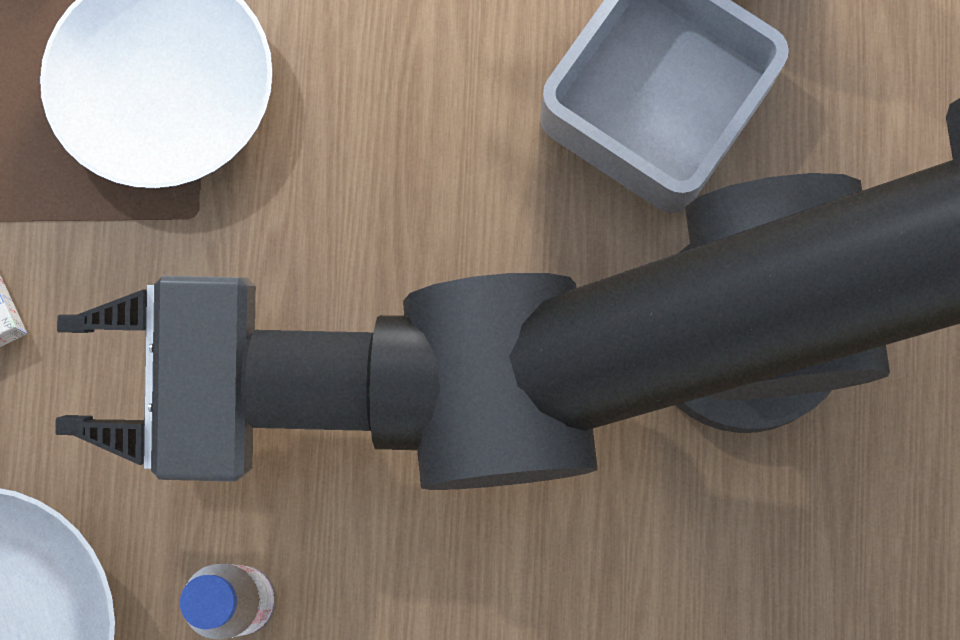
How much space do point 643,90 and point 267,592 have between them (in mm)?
415

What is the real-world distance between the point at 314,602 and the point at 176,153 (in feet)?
1.024

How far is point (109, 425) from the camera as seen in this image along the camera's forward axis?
0.866 meters

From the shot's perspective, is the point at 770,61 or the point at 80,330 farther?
the point at 770,61

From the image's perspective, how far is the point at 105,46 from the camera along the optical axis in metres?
1.028

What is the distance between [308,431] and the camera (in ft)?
3.255

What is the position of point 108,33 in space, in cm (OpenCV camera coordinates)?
(-25.2, -19.4, 102.7)

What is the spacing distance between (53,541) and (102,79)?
31.1 cm

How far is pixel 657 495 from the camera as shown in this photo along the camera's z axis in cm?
98.4

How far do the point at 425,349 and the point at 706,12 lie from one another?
1.090ft

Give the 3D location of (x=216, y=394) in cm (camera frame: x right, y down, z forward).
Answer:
(-14.9, 4.2, 85.7)

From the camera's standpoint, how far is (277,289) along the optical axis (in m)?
1.009

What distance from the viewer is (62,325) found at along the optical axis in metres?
0.868

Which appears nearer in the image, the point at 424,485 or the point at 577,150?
the point at 424,485

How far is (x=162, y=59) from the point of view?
3.383ft

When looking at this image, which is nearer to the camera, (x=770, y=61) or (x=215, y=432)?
(x=215, y=432)

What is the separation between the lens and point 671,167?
3.344 feet
